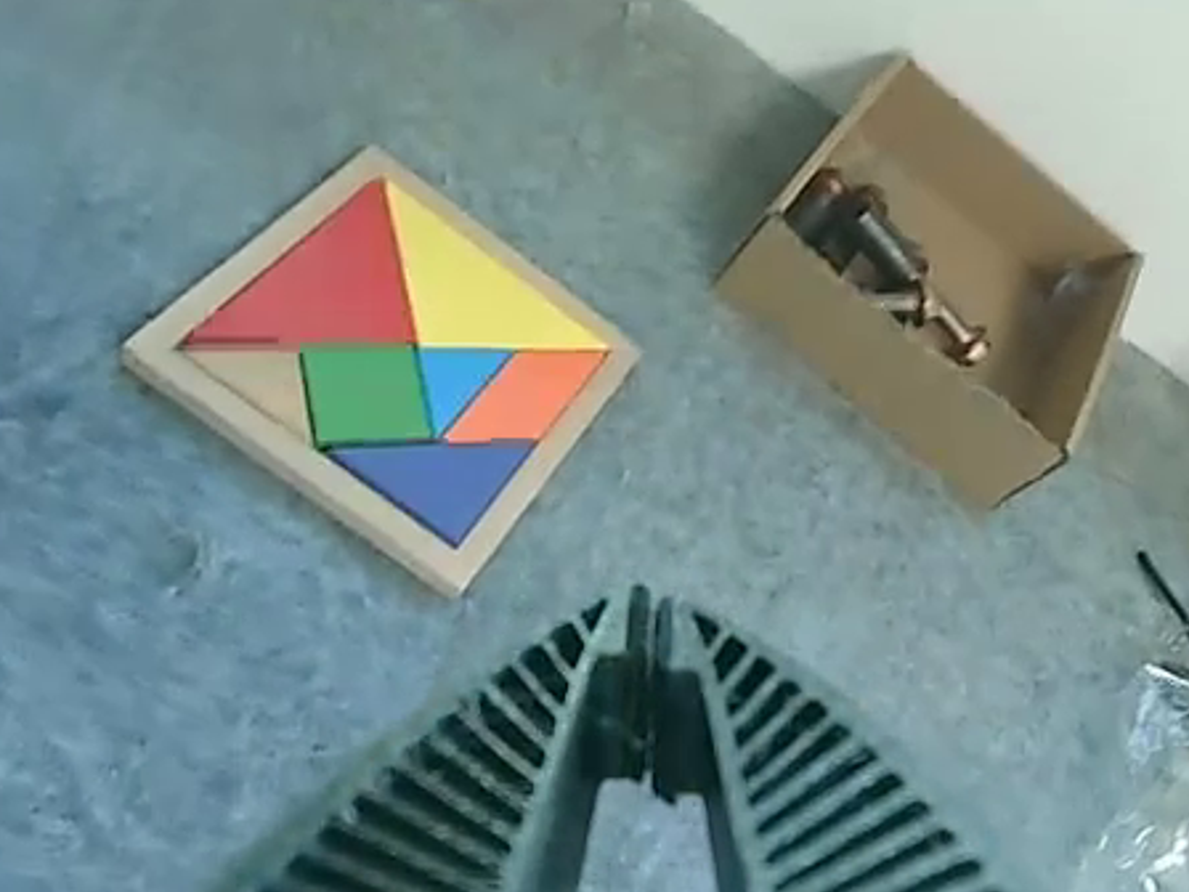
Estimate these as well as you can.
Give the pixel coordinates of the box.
(943, 311)
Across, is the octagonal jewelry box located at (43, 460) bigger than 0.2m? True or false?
I don't see any octagonal jewelry box in this image.
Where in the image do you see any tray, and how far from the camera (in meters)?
(203, 378), 0.352m
